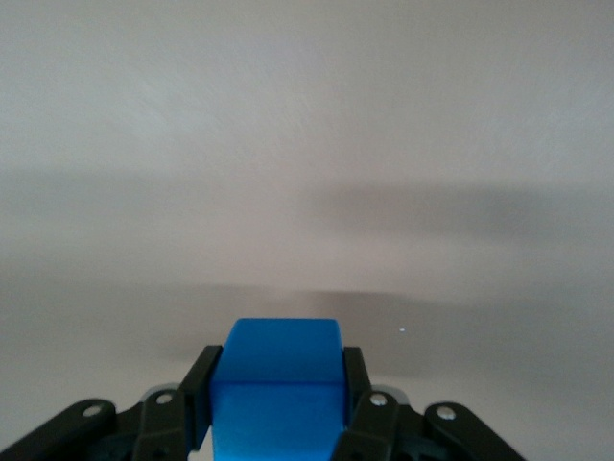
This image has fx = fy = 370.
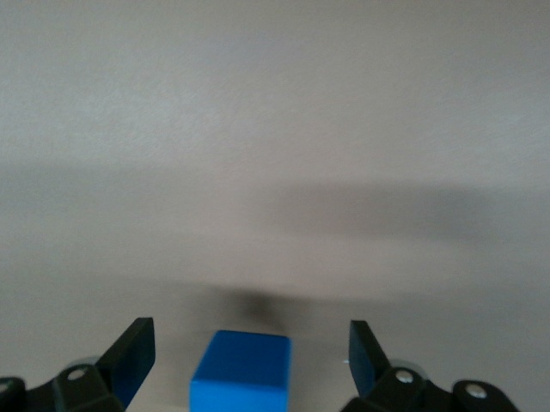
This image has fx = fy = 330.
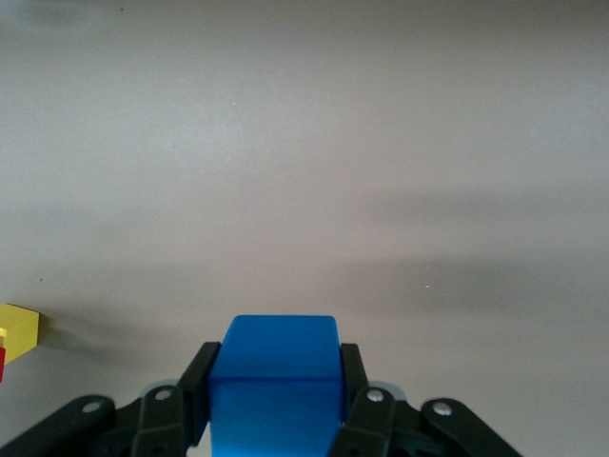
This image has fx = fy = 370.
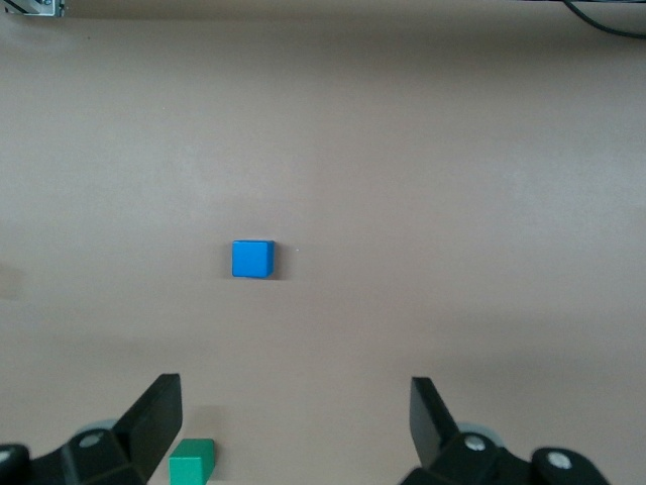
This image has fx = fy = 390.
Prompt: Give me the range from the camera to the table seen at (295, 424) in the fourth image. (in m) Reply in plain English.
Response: Relative to the camera, the table seen at (295, 424) in the fourth image sits at a depth of 0.593 meters.

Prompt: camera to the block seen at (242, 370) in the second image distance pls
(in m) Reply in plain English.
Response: The block seen at (242, 370) in the second image lies at roughly 0.172 meters from the camera.

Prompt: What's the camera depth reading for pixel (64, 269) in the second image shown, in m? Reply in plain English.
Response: In camera coordinates, pixel (64, 269) in the second image shown has a depth of 0.210 meters.

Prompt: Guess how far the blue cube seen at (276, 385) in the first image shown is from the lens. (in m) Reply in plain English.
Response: The blue cube seen at (276, 385) in the first image shown lies at roughly 0.132 meters from the camera.

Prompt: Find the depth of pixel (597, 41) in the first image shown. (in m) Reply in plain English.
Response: The distance from the camera to pixel (597, 41) in the first image shown is 0.197 meters.

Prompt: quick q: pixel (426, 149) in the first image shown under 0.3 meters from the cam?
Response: yes

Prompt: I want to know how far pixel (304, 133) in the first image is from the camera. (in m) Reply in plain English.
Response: Pixel (304, 133) in the first image sits 0.219 meters from the camera.

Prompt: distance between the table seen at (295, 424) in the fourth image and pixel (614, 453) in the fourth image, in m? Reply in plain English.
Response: The estimated distance from pixel (614, 453) in the fourth image to the table seen at (295, 424) in the fourth image is 0.473 meters.

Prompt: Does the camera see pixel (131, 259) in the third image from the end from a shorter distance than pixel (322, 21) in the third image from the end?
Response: no

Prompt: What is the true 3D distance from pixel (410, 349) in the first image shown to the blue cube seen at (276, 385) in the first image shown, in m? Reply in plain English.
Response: From pixel (410, 349) in the first image shown to the blue cube seen at (276, 385) in the first image shown it is 0.138 meters.

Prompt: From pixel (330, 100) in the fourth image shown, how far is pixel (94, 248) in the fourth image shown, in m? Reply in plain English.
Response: The actual distance between pixel (330, 100) in the fourth image shown and pixel (94, 248) in the fourth image shown is close to 0.423 meters.

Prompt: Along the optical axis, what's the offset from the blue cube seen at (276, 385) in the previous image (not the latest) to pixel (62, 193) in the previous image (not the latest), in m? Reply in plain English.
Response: Relative to the blue cube seen at (276, 385) in the previous image (not the latest), pixel (62, 193) in the previous image (not the latest) is further back by 0.303 meters.

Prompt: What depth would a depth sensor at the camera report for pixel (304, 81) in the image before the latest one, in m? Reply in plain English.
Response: Pixel (304, 81) in the image before the latest one sits 0.381 meters from the camera.

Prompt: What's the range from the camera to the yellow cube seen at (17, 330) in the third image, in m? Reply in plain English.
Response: The distance between the camera and the yellow cube seen at (17, 330) in the third image comes out to 0.440 meters.

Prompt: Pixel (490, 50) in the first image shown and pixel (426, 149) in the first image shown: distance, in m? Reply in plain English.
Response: Pixel (490, 50) in the first image shown and pixel (426, 149) in the first image shown are 0.062 meters apart.

